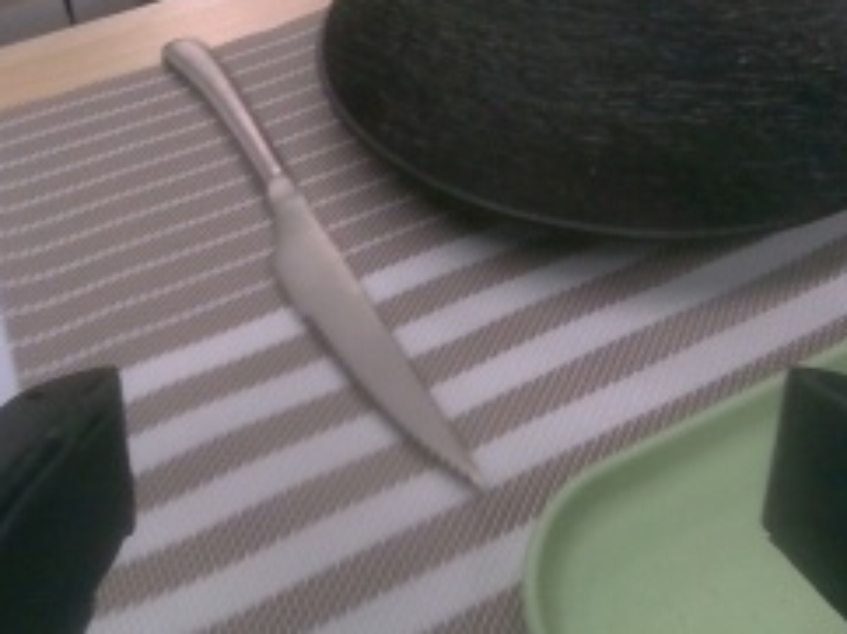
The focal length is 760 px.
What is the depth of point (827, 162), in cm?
22.7
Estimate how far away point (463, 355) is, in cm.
20.8
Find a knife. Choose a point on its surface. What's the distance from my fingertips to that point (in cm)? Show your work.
Where the fingertips would meet: pixel (439, 404), depth ~ 11.4 cm
Knife: pixel (323, 267), depth ~ 22.8 cm
Forward = object depth - fingertip depth = 22.8 - 11.4 = 11.4 cm
Right of the fingertips ~ -2.5 cm
Down from the fingertips ~ -3.3 cm
Straight-line distance = sqrt(forward**2 + right**2 + down**2) = sqrt(11.4**2 + (-2.5)**2 + (-3.3)**2) = 12.1 cm
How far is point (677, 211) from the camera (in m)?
0.215
